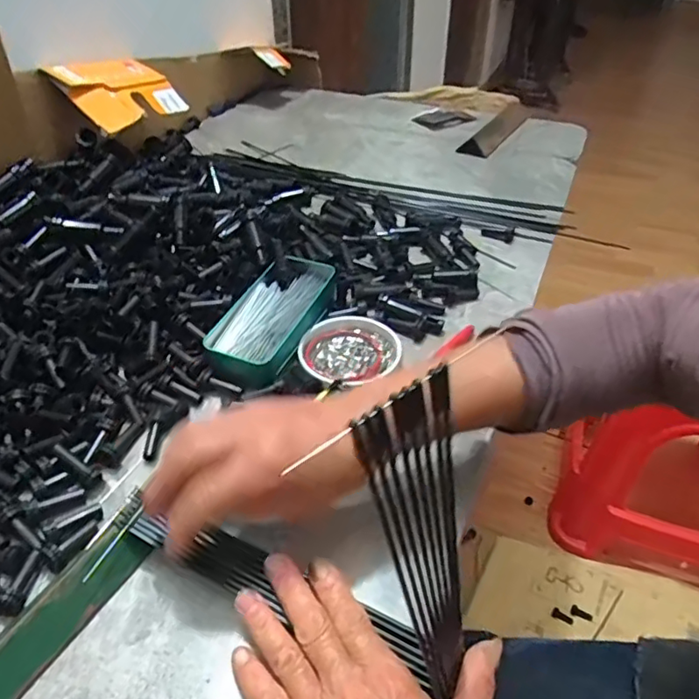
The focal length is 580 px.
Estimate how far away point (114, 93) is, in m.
0.73
